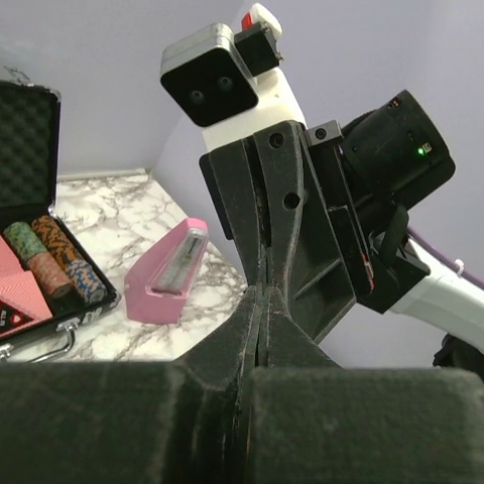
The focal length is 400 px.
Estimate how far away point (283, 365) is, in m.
0.078
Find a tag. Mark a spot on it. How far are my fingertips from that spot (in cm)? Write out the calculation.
Where the fingertips would meet: at (265, 296), depth ~ 14.9 cm
Tag: at (11, 318), depth ~ 54.2 cm
Ahead = object depth - fingertip depth = 54.2 - 14.9 = 39.3 cm
Right of the fingertips ~ -36.9 cm
Down from the fingertips ~ 8.0 cm
Distance = sqrt(ahead**2 + right**2 + down**2) = sqrt(39.3**2 + (-36.9)**2 + 8.0**2) = 54.5 cm
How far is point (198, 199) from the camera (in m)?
1.027
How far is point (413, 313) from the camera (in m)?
0.367
